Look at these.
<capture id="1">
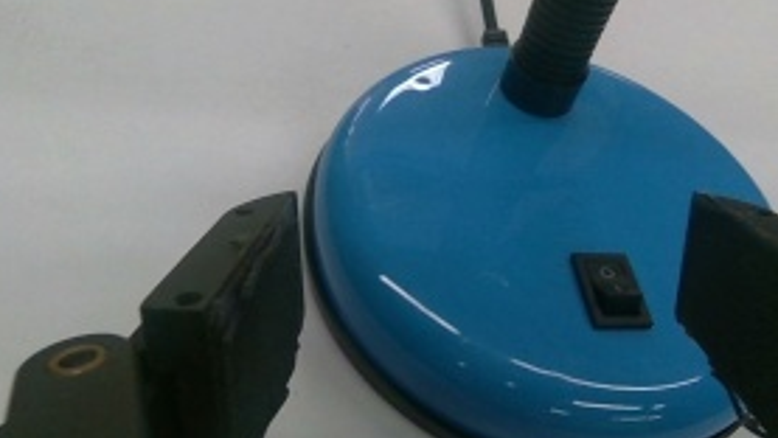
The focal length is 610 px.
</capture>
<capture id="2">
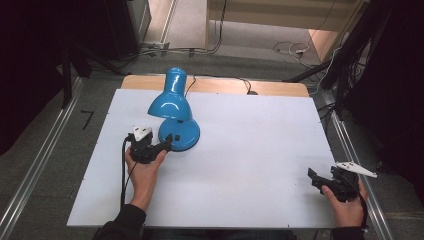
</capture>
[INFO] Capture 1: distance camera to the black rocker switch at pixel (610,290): 14.4 cm
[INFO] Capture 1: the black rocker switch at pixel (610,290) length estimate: 2.0 cm
